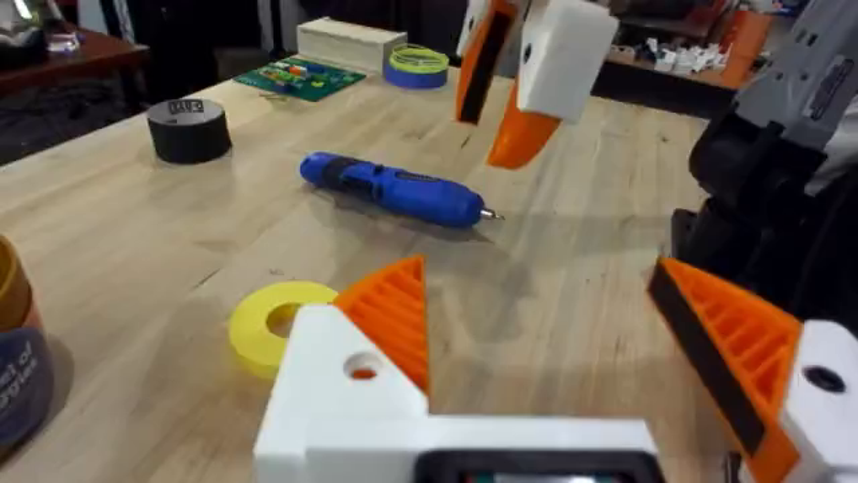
Q1. What would you say the width of the blue screwdriver is? In m, please. No need to be exact. Digits only.
A1. 0.05

Q2. As seen in the photo, which lies farther from the camera: the flat yellow disc or the green board?
A2. green board

Q3. Now find how far the black tape roll near (189, 129) is from the green board near (298, 78). In m, please. No need to be exact. Digits only.
A3. 0.32

Q4. what length is the blue screwdriver
In m, please. No need to be exact. Digits only.
A4. 0.22

Q5. Find the real distance, not the image one, between the blue screwdriver near (390, 189) and the flat yellow disc near (275, 322). In m, please. No need to be exact. Digits only.
A5. 0.19

